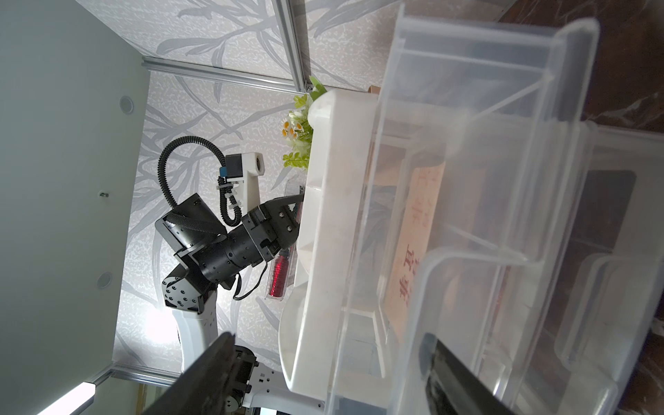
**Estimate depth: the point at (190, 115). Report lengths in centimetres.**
around 82.7 centimetres

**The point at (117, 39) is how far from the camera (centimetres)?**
around 73.3 centimetres

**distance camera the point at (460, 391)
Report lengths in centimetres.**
around 6.7 centimetres

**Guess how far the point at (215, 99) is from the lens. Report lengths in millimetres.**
around 822 millimetres

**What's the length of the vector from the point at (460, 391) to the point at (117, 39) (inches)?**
around 43.4 inches

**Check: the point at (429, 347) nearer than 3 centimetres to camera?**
no

